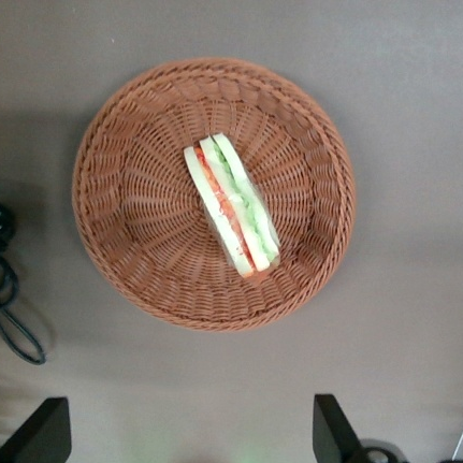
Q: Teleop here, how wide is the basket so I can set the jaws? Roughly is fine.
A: About 29 centimeters across.
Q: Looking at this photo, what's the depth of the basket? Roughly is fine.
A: Roughly 50 centimeters from the viewpoint.
